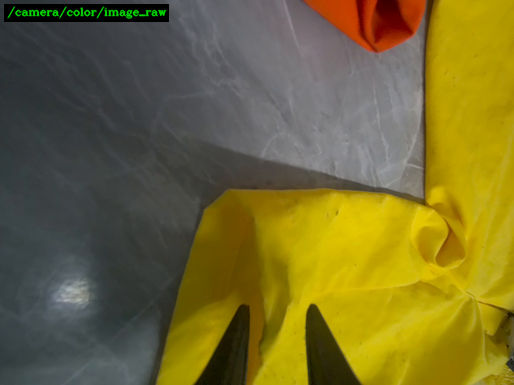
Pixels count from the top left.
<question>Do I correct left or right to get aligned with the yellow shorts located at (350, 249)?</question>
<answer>right</answer>
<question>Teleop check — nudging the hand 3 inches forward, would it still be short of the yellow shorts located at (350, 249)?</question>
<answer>no</answer>
